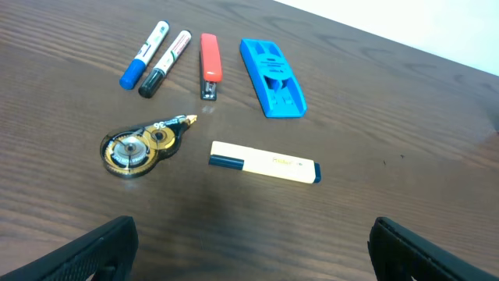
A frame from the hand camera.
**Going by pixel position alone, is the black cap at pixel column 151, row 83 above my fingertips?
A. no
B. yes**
B. yes

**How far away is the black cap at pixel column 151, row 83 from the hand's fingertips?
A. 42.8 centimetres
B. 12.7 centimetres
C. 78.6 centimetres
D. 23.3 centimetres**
D. 23.3 centimetres

